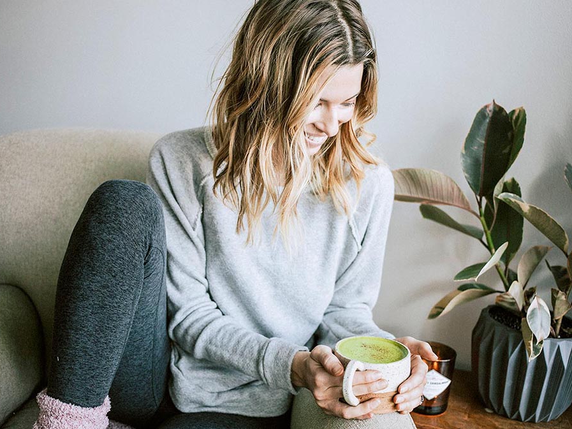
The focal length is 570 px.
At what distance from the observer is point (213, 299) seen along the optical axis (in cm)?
103

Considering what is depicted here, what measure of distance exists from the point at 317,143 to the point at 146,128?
0.68m

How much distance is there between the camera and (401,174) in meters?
1.13

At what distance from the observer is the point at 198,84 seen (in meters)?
1.41

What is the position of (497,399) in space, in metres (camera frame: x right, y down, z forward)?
(0.41, 0.36, 1.11)

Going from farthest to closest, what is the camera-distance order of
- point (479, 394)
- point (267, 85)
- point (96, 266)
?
point (479, 394), point (267, 85), point (96, 266)

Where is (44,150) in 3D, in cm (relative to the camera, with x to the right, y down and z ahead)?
(-48, -13, 115)

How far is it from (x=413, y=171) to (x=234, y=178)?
14.9 inches

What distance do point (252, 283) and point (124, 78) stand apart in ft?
2.42

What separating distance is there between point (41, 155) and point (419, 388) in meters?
0.84

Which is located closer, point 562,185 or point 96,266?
point 96,266

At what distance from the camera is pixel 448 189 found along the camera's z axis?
1123 millimetres

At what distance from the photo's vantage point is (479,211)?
3.82ft

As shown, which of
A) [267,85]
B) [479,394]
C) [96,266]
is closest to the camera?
[96,266]

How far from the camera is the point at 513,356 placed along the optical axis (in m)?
1.07

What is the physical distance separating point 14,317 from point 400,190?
77 cm

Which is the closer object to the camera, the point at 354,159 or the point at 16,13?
the point at 354,159

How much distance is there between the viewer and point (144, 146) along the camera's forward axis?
3.86 feet

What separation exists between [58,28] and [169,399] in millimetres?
995

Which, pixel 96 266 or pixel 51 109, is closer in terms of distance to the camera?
pixel 96 266

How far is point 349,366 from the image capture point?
712mm

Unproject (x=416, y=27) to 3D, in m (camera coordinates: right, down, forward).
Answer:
(0.28, -0.41, 1.24)

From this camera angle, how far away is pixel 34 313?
3.73 ft
